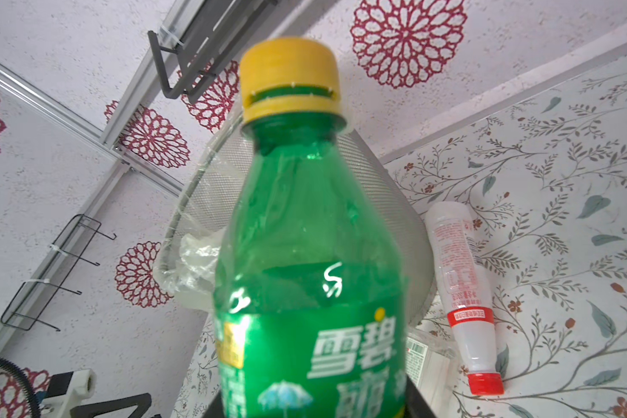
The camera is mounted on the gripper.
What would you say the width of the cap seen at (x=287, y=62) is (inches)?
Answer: 1.1 in
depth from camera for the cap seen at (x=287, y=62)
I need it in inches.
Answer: 2.9 in
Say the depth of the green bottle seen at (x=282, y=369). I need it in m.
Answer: 0.059 m
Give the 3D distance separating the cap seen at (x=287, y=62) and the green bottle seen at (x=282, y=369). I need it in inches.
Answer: 2.7 in
